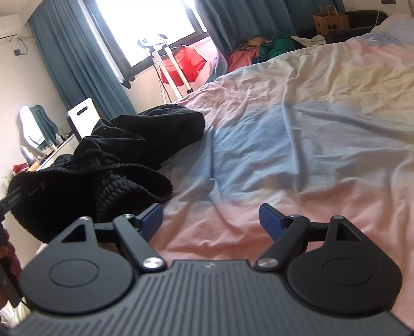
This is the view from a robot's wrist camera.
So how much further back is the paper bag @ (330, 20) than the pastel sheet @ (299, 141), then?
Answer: About 756 millimetres
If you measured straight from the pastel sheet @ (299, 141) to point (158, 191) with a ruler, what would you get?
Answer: About 241 millimetres
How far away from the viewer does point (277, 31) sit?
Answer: About 1367 millimetres
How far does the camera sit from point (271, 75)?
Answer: About 565 millimetres
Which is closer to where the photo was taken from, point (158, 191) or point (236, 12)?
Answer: Point (158, 191)
